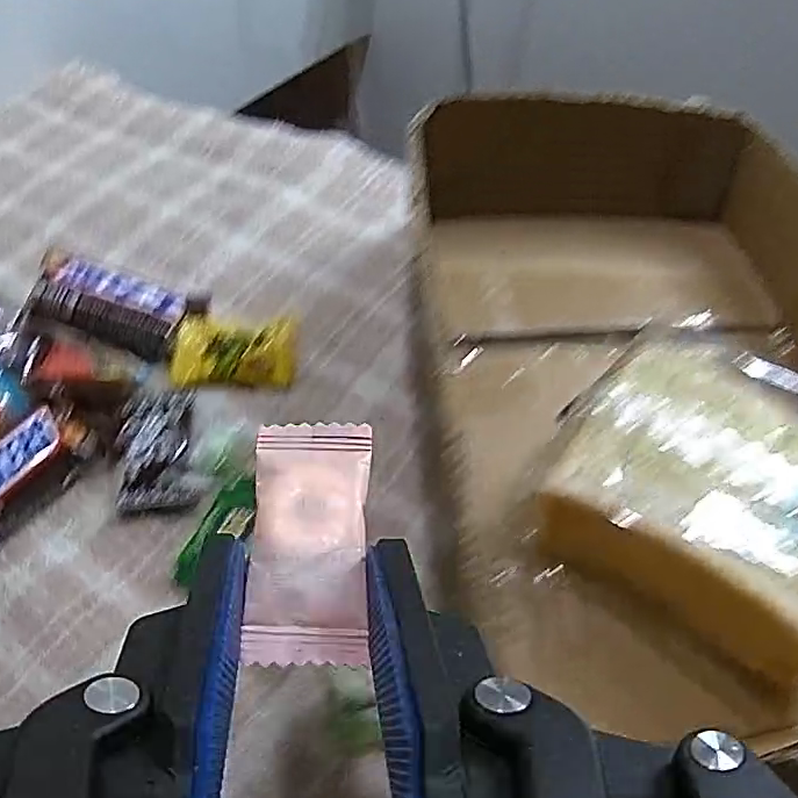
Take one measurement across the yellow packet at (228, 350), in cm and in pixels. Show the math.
Actual size ≈ 4.8 cm
Endpoints: (173, 350), (295, 352)
Apparent size = √((295 − 173)² + (352 − 350)²) = 122 px
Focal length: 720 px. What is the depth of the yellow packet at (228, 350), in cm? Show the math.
Depth = focal length × actual size / apparent size = 720 × 4.8 / 122 = 28.3 cm
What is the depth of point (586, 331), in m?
0.266
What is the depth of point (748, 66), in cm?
50.5
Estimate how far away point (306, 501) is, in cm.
12.7
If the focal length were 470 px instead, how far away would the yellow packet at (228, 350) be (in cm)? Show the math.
Depth = focal length × actual size / apparent size = 470 × 4.8 / 122 = 18.5 cm
